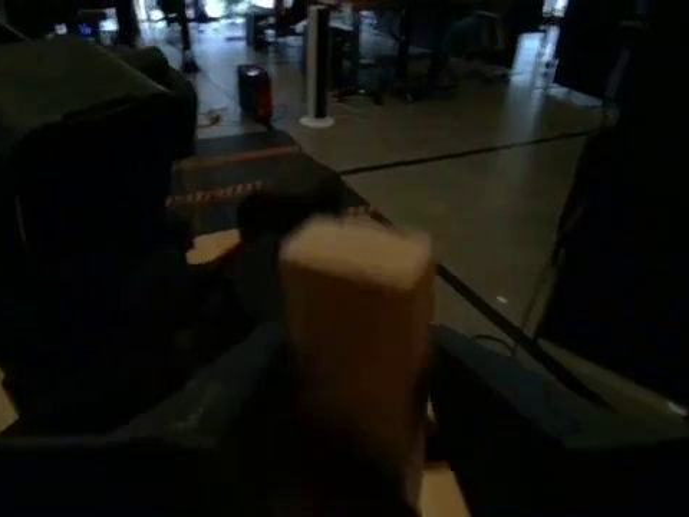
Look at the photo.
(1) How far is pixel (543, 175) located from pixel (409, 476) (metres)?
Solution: Roughly 3.570 metres in a straight line.
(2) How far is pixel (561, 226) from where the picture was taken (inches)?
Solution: That's 100.8 inches.
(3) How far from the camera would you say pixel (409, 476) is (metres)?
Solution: Estimated at 0.102 metres.
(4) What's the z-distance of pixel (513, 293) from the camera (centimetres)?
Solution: Its depth is about 219.9 centimetres.
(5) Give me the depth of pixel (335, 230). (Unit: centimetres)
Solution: 9.1 centimetres or so.
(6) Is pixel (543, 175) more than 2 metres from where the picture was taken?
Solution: Yes.
